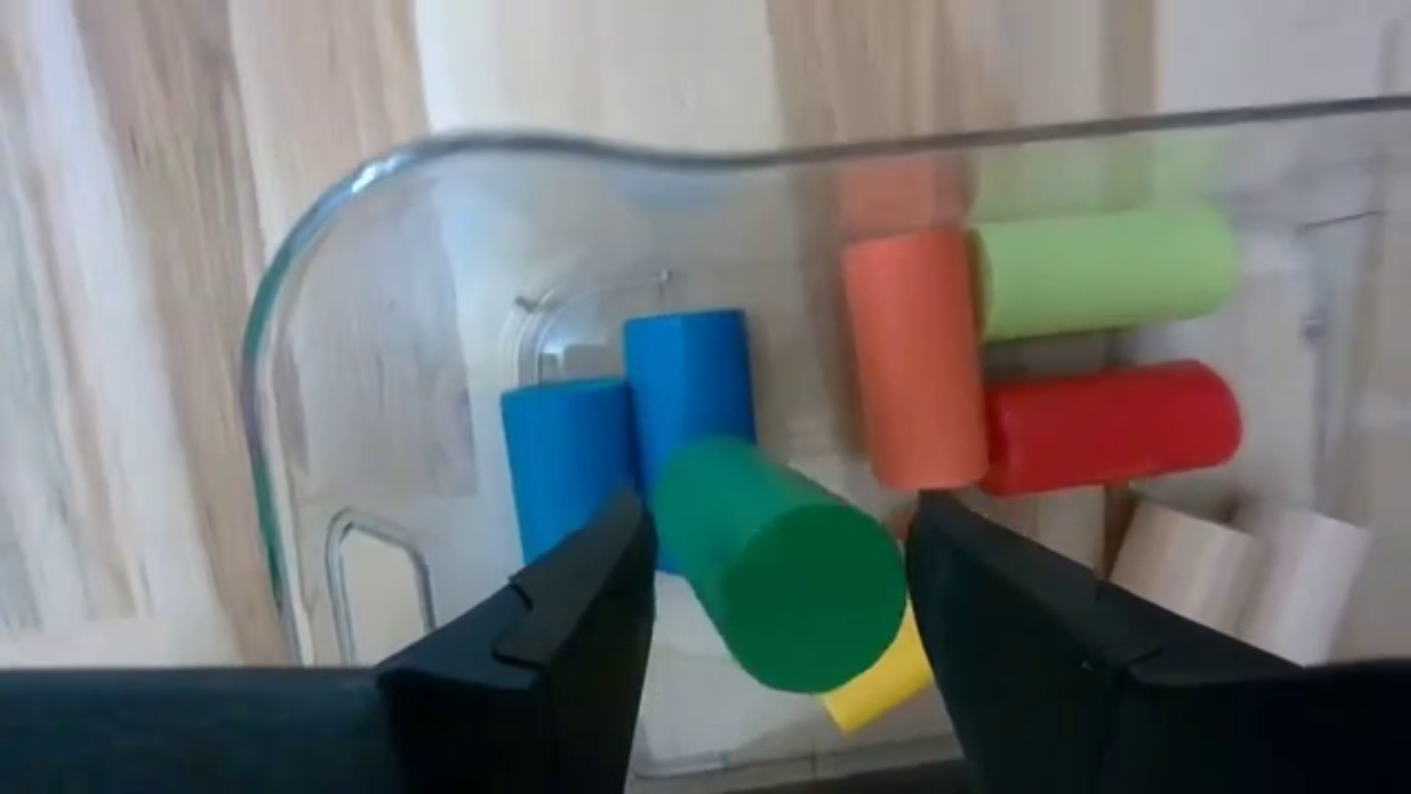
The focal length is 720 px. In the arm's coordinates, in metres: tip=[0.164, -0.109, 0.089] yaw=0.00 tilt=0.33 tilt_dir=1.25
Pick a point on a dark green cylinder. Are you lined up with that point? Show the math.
Dark green cylinder: at (777, 561)
Where the gripper would land: (778, 528)
Offset right in the picture ~ -0.002 m
Offset up in the picture ~ -0.004 m
Picture right, in the arm's axes = (cos(yaw), sin(yaw)) = (cos(0.00), sin(0.00)) = (1.000, 0.000)
Picture up, in the arm's axes = (-sin(yaw), cos(yaw)) = (0.000, 1.000)
Move = offset right * picture right + offset up * picture up = -0.002 * (1.000, 0.000) + (-0.004) * (0.000, 1.000) = (-0.002, -0.004) m
Goal = tip + move = (0.164, -0.109) + (-0.002, -0.004) = (0.162, -0.113) m
Length of the move = sqrt((-0.002)**2 + (-0.004)**2) = 0.004 m
Lined up (within 0.02 m)? 0.004 < 0.02, so yes
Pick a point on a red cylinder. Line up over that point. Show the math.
Red cylinder: at (1103, 426)
Where the gripper would land: (778, 528)
Offset right in the picture ~ 0.092 m
Offset up in the picture ~ 0.011 m
Picture right, in the arm's axes = (cos(yaw), sin(yaw)) = (cos(0.00), sin(0.00)) = (1.000, 0.000)
Picture up, in the arm's axes = (-sin(yaw), cos(yaw)) = (0.000, 1.000)
Move = offset right * picture right + offset up * picture up = 0.092 * (1.000, 0.000) + 0.011 * (0.000, 1.000) = (0.092, 0.011) m
Goal = tip + move = (0.164, -0.109) + (0.092, 0.011) = (0.256, -0.098) m
Length of the move = sqrt(0.092**2 + 0.011**2) = 0.093 m
Lined up before the move (within 0.02 m)? 0.093 >= 0.02, so no
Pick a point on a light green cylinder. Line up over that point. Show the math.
Light green cylinder: at (1103, 270)
Where the gripper would land: (778, 528)
Offset right in the picture ~ 0.091 m
Offset up in the picture ~ 0.049 m
Picture right, in the arm's axes = (cos(yaw), sin(yaw)) = (cos(0.00), sin(0.00)) = (1.000, 0.000)
Picture up, in the arm's axes = (-sin(yaw), cos(yaw)) = (0.000, 1.000)
Move = offset right * picture right + offset up * picture up = 0.091 * (1.000, 0.000) + 0.049 * (0.000, 1.000) = (0.091, 0.049) m
Goal = tip + move = (0.164, -0.109) + (0.091, 0.049) = (0.255, -0.060) m
Length of the move = sqrt(0.091**2 + 0.049**2) = 0.103 m
Lined up before the move (within 0.02 m)? 0.103 >= 0.02, so no
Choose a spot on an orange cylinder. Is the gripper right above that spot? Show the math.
Orange cylinder: at (913, 351)
Where the gripper would land: (778, 528)
Offset right in the picture ~ 0.043 m
Offset up in the picture ~ 0.029 m
Picture right, in the arm's axes = (cos(yaw), sin(yaw)) = (cos(0.00), sin(0.00)) = (1.000, 0.000)
Picture up, in the arm's axes = (-sin(yaw), cos(yaw)) = (0.000, 1.000)
Move = offset right * picture right + offset up * picture up = 0.043 * (1.000, 0.000) + 0.029 * (0.000, 1.000) = (0.043, 0.029) m
Goal = tip + move = (0.164, -0.109) + (0.043, 0.029) = (0.207, -0.080) m
Length of the move = sqrt(0.043**2 + 0.029**2) = 0.052 m
Lined up (within 0.02 m)? 0.052 >= 0.02, so no
